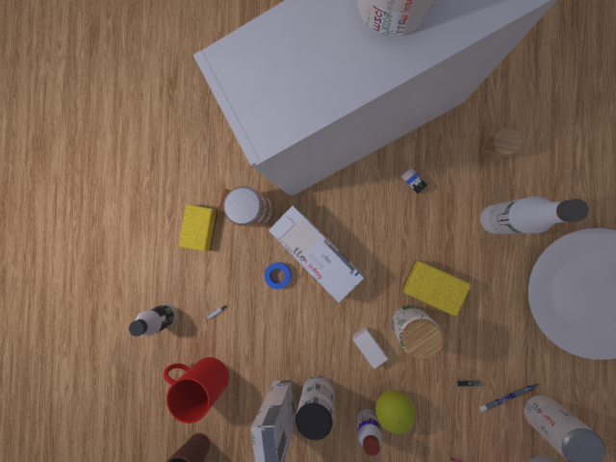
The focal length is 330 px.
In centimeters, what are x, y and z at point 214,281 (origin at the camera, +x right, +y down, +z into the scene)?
(-20.8, 11.2, 72.6)

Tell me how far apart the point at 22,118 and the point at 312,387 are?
2.973 feet

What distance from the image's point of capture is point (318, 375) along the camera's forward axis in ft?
2.280

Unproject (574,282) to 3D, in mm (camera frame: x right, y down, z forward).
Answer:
(524, 101, 647)

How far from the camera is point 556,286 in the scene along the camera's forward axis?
65.0cm

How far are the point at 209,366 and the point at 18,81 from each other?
2.653ft

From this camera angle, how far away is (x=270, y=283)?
0.694m

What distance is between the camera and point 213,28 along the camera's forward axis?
2.415 feet

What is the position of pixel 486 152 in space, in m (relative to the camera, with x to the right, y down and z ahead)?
(0.356, -0.156, 0.655)

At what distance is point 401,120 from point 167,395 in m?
0.660

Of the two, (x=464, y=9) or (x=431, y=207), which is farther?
(x=431, y=207)

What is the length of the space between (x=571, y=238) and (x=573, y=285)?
3.74 inches

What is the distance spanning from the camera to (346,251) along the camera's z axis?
27.45 inches

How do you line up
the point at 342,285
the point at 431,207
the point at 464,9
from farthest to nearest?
the point at 431,207, the point at 342,285, the point at 464,9

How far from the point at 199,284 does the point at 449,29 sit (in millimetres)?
641

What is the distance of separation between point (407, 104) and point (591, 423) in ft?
2.339

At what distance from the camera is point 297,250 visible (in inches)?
25.28

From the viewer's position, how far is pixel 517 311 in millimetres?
660

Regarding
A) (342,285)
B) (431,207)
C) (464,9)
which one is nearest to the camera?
(464,9)

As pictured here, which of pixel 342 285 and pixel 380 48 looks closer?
pixel 380 48

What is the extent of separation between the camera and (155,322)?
653 millimetres

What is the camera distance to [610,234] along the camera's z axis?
2.056ft
